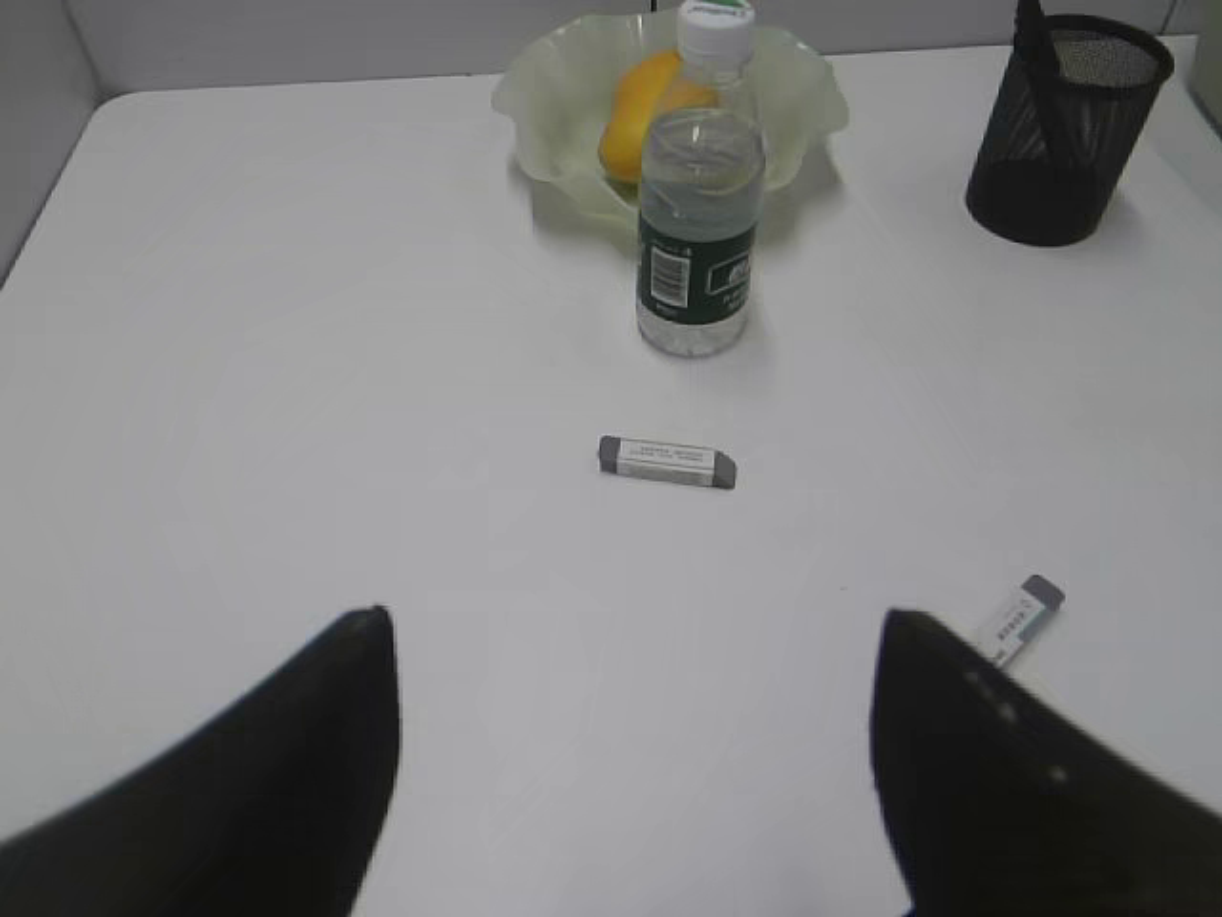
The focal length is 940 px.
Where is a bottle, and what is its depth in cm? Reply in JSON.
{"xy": [701, 161], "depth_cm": 41.2}
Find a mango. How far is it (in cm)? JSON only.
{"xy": [642, 86], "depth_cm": 57.0}
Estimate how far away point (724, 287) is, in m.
0.457
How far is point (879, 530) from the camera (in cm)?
41.9
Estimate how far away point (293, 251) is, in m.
0.553
